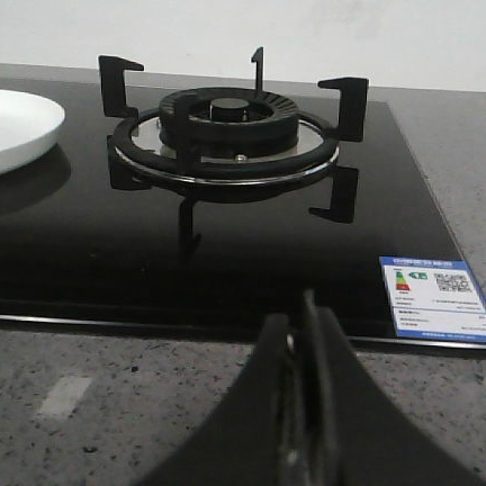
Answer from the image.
In the gripper's forward direction, the gap from the tips to the blue label located at x=437, y=297 measures 0.135 meters.
Measured against the claw, the blue label located at x=437, y=297 lies right.
